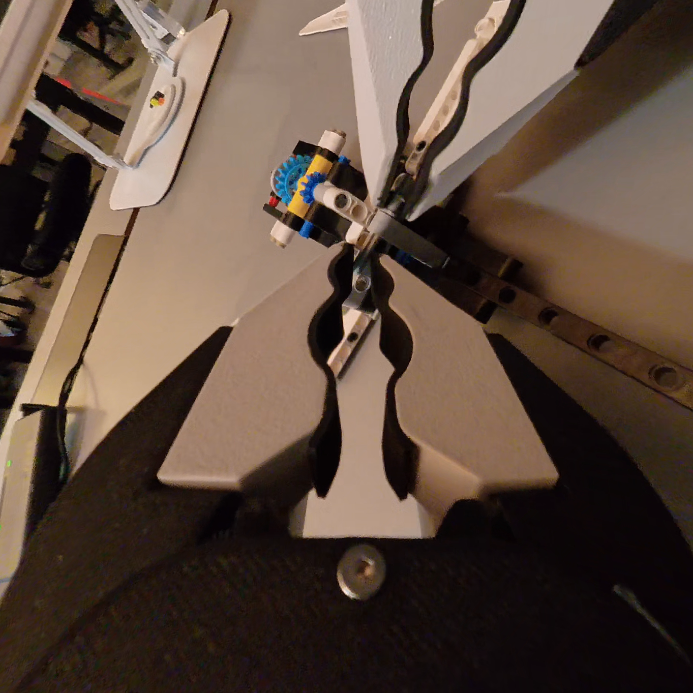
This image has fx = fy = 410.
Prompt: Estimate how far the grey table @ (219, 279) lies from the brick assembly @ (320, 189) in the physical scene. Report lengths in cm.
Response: About 17 cm.

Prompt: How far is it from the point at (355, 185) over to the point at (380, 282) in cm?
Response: About 5 cm.

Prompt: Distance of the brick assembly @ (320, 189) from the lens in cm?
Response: About 14 cm.

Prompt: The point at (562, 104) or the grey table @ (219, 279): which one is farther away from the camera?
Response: The grey table @ (219, 279).

